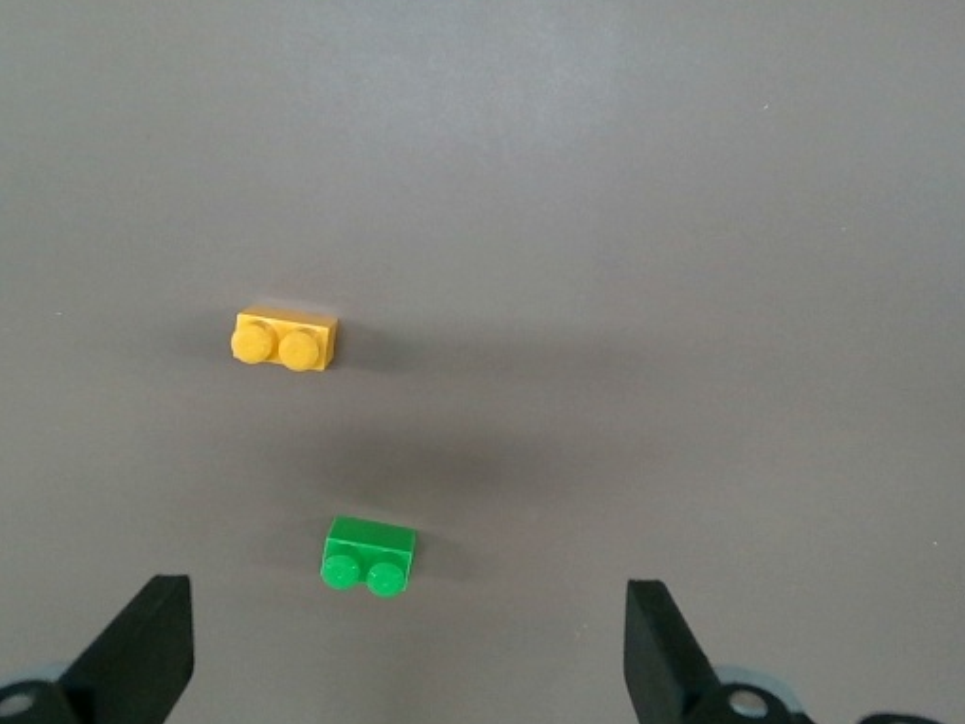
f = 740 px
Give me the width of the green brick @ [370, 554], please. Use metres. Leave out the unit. 0.044
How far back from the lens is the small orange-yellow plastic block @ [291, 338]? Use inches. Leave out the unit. 19.0
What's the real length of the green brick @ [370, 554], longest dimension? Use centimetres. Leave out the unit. 6.2
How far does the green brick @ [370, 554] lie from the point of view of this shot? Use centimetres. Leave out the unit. 52.5
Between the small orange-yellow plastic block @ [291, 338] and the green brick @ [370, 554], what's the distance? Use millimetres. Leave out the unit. 168
